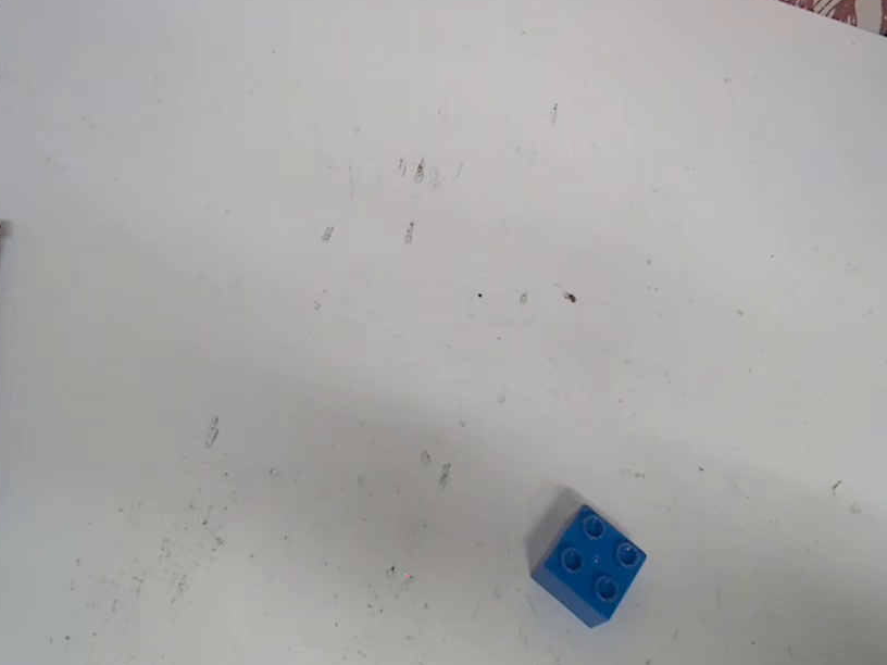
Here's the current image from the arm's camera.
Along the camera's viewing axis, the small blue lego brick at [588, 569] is 28.6 cm out.
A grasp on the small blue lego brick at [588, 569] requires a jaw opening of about 3.2 cm.
